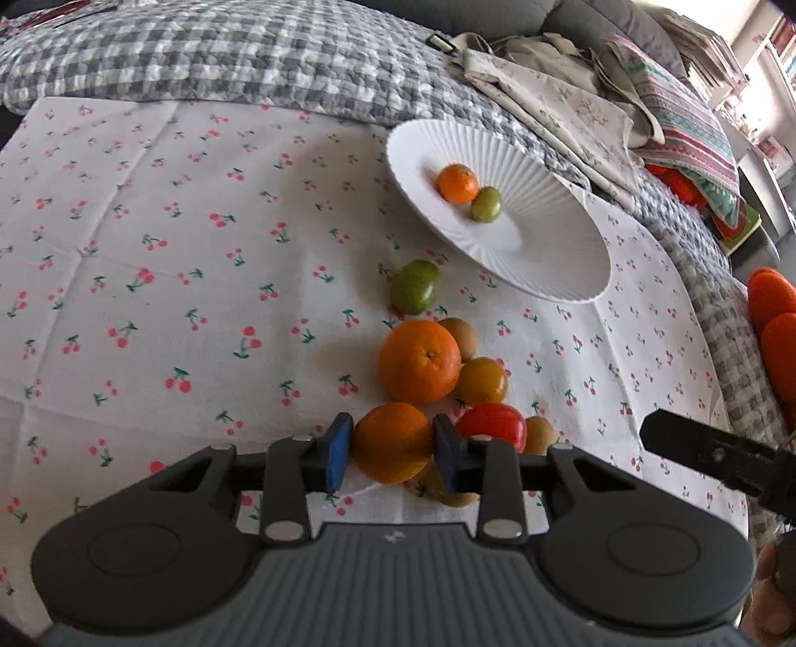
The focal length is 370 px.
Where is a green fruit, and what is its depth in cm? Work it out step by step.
Position in the image: (413, 288)
Opposite edges: (406, 313), (422, 260)
Apparent span = sqrt((422 - 406)**2 + (313 - 260)**2) = 55 px
Real span ~ 3.4 cm
Depth = focal length * real span / apparent span = 370 * 3.4 / 55 = 22.9 cm
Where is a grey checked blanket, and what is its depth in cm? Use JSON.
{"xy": [330, 57], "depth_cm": 29.1}
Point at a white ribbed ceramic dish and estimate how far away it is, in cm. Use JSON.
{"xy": [546, 246], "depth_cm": 30.4}
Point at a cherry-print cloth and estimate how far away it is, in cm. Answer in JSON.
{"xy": [197, 264], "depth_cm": 19.4}
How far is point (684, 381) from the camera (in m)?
0.302
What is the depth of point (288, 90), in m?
0.284
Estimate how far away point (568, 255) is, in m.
0.293
